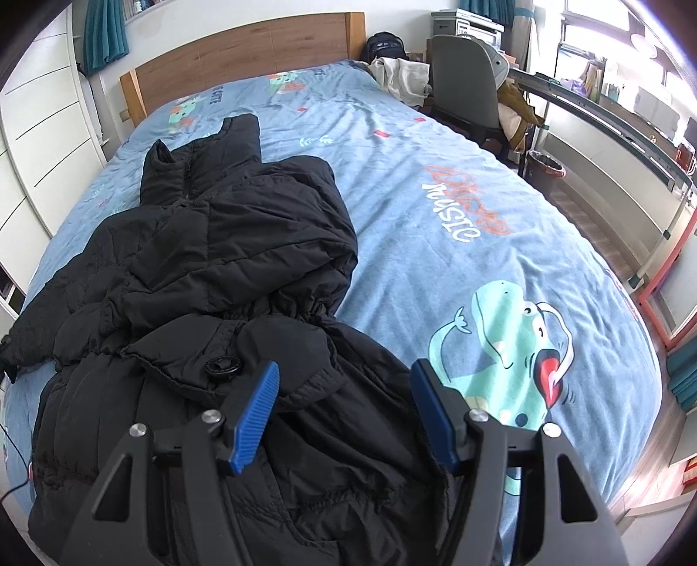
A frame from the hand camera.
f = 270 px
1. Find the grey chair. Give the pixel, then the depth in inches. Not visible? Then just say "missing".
[466, 83], 33 inches
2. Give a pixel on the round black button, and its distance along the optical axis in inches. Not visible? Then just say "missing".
[223, 365], 7 inches
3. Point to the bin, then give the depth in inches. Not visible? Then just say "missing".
[545, 168], 41 inches
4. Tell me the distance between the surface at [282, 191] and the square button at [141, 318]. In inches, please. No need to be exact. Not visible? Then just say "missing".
missing
